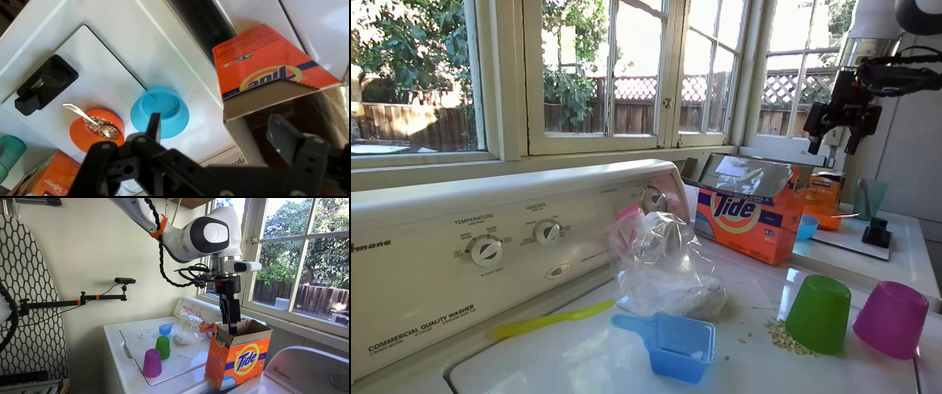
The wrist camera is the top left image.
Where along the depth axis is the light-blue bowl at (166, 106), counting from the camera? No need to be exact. It's 45 cm away.
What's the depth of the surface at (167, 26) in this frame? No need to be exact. About 36 cm.
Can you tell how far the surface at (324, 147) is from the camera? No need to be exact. I'd estimate 11 cm.
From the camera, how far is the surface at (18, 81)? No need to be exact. I'd estimate 44 cm.
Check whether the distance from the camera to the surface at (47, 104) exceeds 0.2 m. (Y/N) Y
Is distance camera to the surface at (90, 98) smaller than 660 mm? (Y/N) Y
